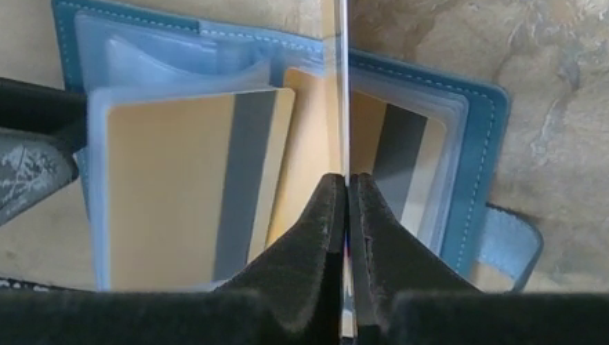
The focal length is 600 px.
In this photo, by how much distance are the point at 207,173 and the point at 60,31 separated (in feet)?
0.331

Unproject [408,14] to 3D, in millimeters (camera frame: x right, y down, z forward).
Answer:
(29, -45, 165)

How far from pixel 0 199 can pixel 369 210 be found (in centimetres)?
10.5

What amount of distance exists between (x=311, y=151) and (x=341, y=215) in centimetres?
8.3

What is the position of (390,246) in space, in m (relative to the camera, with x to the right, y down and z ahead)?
(0.014, 0.012, 0.096)

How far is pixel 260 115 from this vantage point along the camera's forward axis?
18.6 cm

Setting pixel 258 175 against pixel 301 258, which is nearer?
pixel 301 258

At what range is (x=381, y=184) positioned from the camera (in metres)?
0.199

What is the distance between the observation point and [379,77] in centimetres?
18.0

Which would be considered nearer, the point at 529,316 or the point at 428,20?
the point at 529,316

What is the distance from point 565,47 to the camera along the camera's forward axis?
14.9 centimetres

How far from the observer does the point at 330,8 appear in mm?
175

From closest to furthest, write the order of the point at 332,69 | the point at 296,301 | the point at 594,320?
1. the point at 594,320
2. the point at 296,301
3. the point at 332,69

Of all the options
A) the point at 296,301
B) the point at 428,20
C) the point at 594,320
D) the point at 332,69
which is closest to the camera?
the point at 594,320

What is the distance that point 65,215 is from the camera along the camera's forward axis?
30.5 cm

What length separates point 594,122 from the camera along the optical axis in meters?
0.155

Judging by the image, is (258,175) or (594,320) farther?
(258,175)

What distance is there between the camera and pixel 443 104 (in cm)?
17.4

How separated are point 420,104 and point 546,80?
0.038 meters

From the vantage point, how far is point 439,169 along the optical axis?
0.186 meters

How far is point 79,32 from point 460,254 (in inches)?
6.35

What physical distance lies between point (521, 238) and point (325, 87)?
77 mm

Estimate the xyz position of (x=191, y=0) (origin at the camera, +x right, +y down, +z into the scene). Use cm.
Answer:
(-3.8, -5.8, 20.0)
